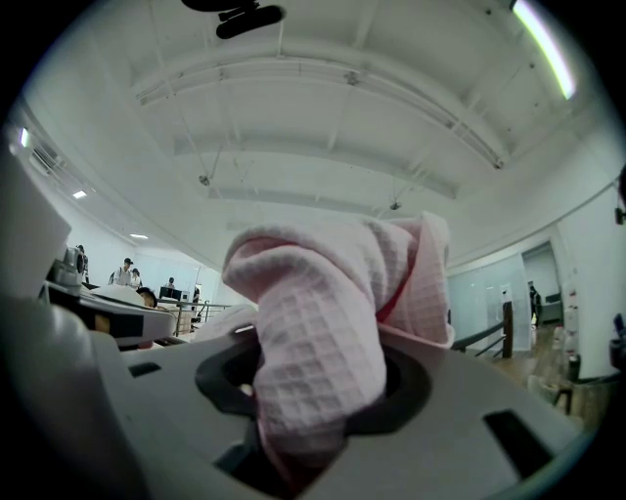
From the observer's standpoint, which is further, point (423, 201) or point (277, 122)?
point (423, 201)

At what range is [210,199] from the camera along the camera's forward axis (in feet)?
8.99

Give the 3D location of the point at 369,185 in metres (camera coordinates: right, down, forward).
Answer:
(0.971, -1.213, 2.376)

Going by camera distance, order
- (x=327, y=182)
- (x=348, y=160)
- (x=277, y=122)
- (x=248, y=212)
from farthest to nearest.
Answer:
1. (x=248, y=212)
2. (x=327, y=182)
3. (x=348, y=160)
4. (x=277, y=122)

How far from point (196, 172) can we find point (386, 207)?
3.77 metres

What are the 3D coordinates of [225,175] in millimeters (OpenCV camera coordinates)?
(-1617, -1423, 2249)

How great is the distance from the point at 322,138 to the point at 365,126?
574 millimetres

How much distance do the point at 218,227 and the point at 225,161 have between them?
6.504ft

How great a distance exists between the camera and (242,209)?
3.15 m

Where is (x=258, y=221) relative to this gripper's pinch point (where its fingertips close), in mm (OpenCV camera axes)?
(-1447, -894, 3545)

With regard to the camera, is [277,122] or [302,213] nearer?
[277,122]

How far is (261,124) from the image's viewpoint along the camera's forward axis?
146.7 centimetres

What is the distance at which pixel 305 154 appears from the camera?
1.79 m

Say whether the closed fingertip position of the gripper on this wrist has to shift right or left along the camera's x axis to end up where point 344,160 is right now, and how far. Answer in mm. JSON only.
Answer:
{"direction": "right", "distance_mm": 436}

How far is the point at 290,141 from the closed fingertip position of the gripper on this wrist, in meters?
2.29

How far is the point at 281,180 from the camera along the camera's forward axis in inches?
96.36

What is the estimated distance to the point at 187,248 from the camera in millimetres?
2559

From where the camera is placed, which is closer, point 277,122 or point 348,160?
point 277,122

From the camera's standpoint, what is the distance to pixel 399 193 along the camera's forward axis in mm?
2411

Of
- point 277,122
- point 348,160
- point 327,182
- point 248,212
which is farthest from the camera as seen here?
point 248,212

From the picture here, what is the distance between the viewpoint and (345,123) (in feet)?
4.70

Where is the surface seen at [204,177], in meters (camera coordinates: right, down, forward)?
(-1.420, -0.990, 1.521)

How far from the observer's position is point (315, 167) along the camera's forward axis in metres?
2.13

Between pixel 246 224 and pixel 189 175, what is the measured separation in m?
1.87

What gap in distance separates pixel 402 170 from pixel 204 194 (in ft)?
12.28

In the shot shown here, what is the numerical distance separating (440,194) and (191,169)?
450.1 centimetres
